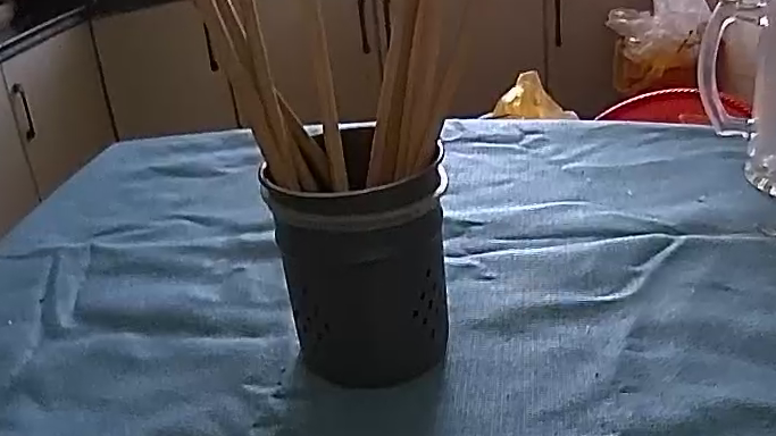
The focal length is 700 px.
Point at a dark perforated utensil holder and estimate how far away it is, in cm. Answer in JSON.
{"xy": [364, 254], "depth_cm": 28.5}
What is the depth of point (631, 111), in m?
0.98
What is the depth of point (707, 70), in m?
0.48
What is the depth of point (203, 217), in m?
0.49
